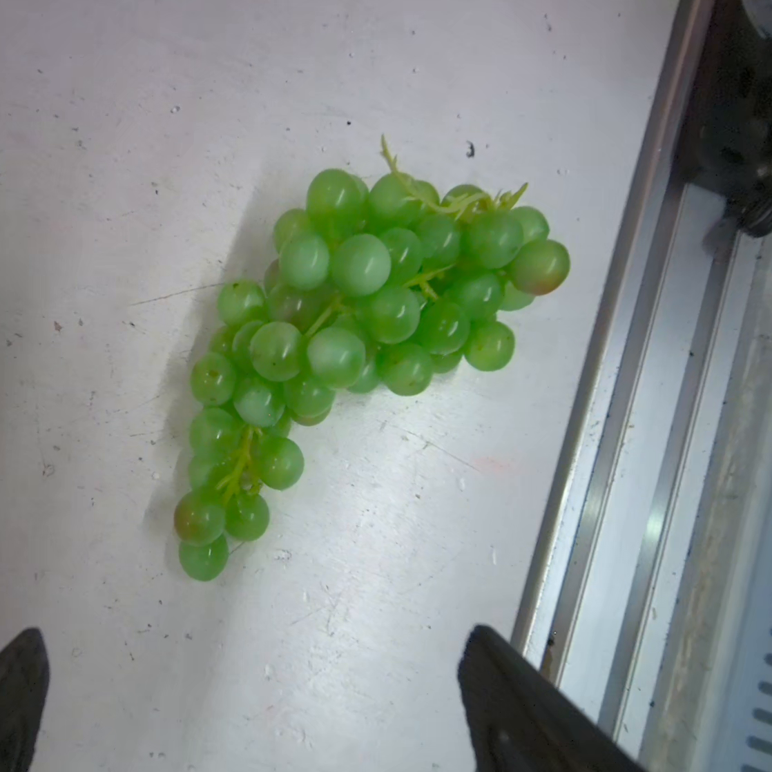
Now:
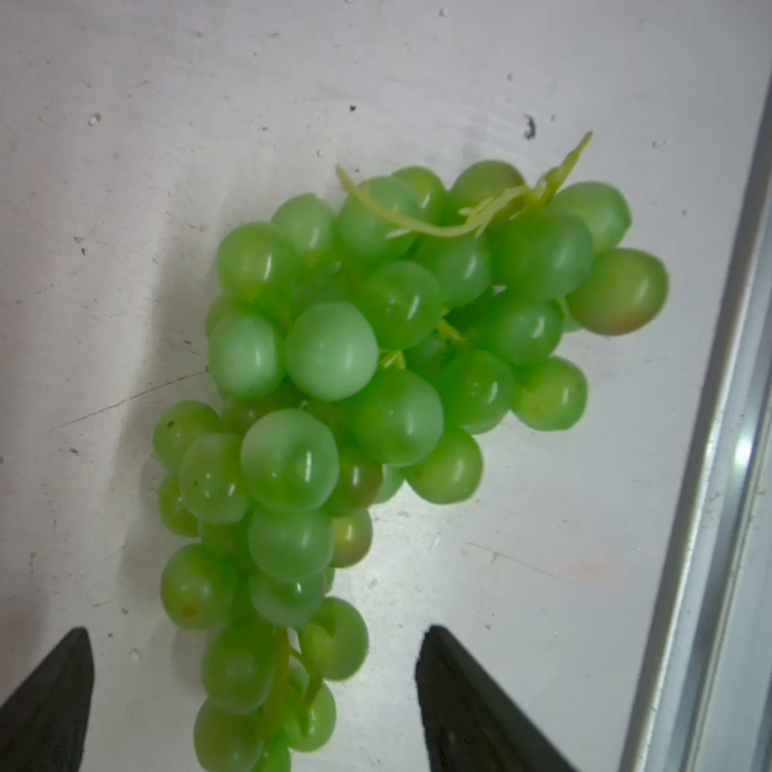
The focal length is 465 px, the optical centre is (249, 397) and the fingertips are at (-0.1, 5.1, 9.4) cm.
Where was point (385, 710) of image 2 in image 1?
[334, 547]
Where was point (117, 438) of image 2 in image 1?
[163, 319]
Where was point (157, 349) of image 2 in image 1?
[198, 263]
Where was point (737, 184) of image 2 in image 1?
[618, 206]
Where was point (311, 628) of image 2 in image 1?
[268, 445]
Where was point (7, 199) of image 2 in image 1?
[111, 152]
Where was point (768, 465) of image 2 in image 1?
[636, 407]
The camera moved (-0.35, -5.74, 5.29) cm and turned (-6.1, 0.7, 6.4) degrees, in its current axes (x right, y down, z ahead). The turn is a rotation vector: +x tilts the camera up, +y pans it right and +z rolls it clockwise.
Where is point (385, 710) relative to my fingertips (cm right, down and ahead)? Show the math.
Same point in image 1: (334, 547)
Lens distortion: small
Without the rotation = (334, 547) rotated by (6.1, -0.7, -6.4) degrees = (339, 484)
Parallax in y = 484 − 710 = -226 px
Pixels from centre = 484 − 397 = 87 px
Depth = (focal length × move down − pixels from centre × move ahead) / parallax = (465 × (-5.74) − 87 × 5.29) / (-226) = (-2669.1 − 460.23) / (-226) = -3129.33 / (-226) = 13.8 cm
Right of the camera ≈ 4.1 cm
Down from the camera ≈ 8.7 cm
Offset = (right, down, depth) − fingertips = (4.1, 8.7, 13.8) − (-0.1, 5.1, 9.4) = (4.2, 3.6, 4.4) cm
Is that point where the fingertips would close? no
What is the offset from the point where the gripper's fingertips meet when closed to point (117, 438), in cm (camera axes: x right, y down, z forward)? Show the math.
Same point in image 1: (163, 319)
Lens distortion: small
Without the rotation = (163, 319) rotated by (6.1, -0.7, -6.4) degrees = (144, 278)
Parallax in y = 278 − 438 = -160 px
Pixels from centre = 278 − 397 = -119 px
Depth = (focal length × move down − pixels from centre × move ahead) / parallax = (465 × (-5.74) − (-119) × 5.29) / (-160) = (-2669.1 − (-629.51)) / (-160) = -2039.59 / (-160) = 12.7 cm
Right of the camera = (x − centre x) × depth / focal length = (117 − 249) × 12.7 / 465 = -3.6 cm
Down from the camera = (y − centre y) × depth / focal length = (438 − 397) × 12.7 / 465 = 1.1 cm
Offset = (right, down, depth) − fingertips = (-3.6, 1.1, 12.7) − (-0.1, 5.1, 9.4) = (-3.5, -4.0, 3.3) cm
Is that point where the fingertips would close? no
